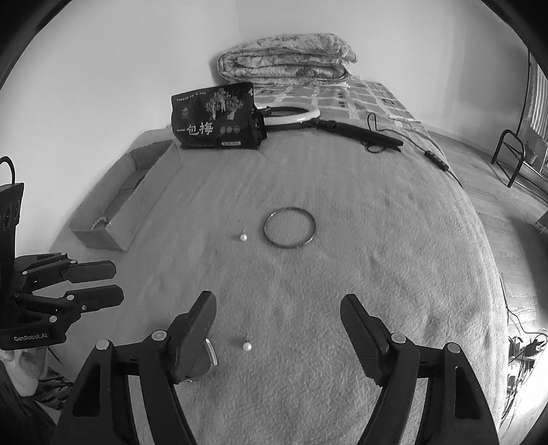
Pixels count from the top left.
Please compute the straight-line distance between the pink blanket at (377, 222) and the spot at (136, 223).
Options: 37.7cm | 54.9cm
37.7cm
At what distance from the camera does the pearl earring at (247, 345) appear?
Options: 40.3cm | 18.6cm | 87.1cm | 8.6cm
18.6cm
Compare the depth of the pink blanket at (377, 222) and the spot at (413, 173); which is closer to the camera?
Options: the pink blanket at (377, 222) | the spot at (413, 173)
the pink blanket at (377, 222)
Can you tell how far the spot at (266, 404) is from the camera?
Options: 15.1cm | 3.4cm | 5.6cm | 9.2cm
15.1cm
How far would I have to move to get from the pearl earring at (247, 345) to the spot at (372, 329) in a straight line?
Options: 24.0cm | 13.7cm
13.7cm
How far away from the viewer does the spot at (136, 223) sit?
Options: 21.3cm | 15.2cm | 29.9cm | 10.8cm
29.9cm
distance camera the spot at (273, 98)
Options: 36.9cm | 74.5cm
74.5cm
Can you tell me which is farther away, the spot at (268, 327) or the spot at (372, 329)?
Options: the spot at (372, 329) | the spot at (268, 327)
the spot at (268, 327)
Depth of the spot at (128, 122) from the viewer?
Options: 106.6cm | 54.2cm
54.2cm
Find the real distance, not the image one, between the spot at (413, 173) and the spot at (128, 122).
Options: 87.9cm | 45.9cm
87.9cm
